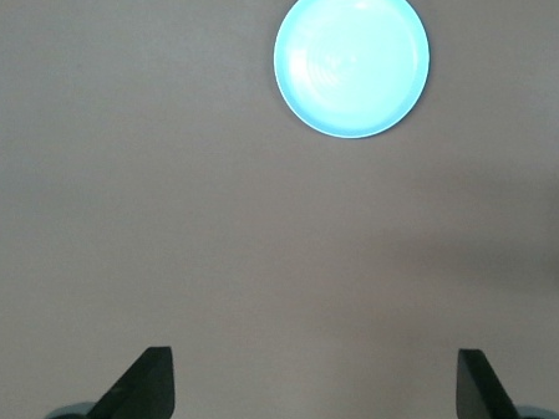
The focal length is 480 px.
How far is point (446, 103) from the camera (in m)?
0.597
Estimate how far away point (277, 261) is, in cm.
64.3
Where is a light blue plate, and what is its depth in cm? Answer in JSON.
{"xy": [350, 45], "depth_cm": 58.5}
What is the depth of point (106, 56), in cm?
60.9
